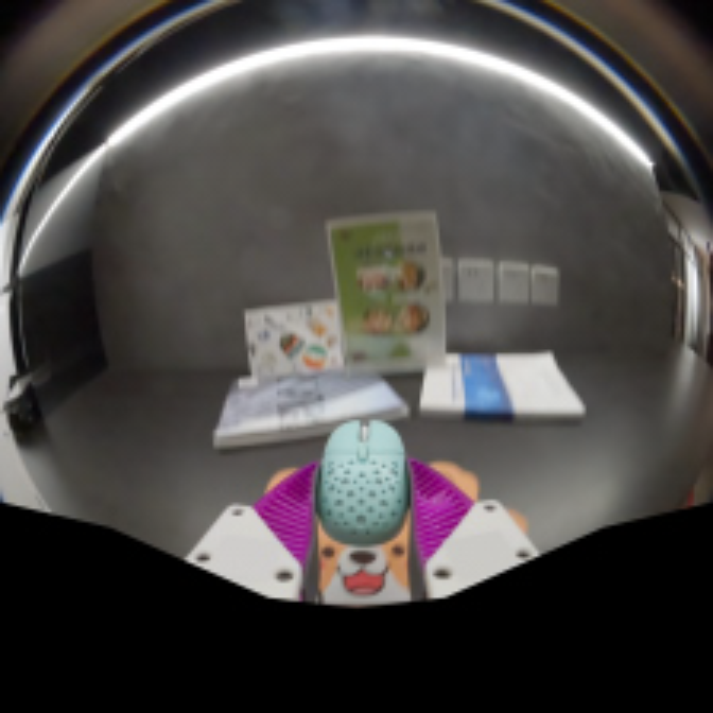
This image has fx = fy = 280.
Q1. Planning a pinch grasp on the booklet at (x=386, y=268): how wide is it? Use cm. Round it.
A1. About 21 cm.

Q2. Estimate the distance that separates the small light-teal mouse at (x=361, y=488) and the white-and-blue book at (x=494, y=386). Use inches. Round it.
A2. I'd say 16 in.

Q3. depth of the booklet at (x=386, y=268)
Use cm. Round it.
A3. 51 cm or so.

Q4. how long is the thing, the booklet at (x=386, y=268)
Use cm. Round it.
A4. Estimated 31 cm.

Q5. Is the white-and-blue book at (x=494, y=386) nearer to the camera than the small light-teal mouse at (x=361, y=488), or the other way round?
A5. Closer: the small light-teal mouse

